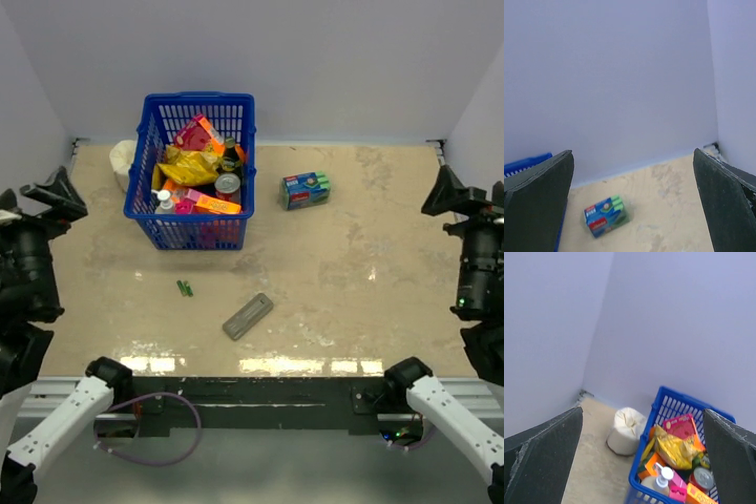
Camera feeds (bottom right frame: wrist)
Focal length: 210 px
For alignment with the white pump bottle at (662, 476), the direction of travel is right.
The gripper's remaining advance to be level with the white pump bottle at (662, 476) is 0.06 m.
